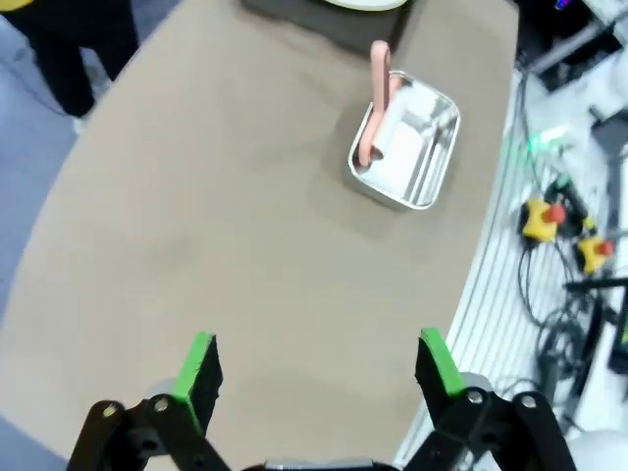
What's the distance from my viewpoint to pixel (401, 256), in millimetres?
481 millimetres

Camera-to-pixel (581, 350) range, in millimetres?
686 millimetres

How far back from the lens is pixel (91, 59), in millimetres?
1247 millimetres

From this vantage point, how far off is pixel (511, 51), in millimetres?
598 millimetres

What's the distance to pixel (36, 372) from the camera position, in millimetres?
360 millimetres

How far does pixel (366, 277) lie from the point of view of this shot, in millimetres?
467 millimetres

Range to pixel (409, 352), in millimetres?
467 millimetres

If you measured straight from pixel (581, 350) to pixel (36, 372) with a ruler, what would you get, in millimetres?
1107 millimetres

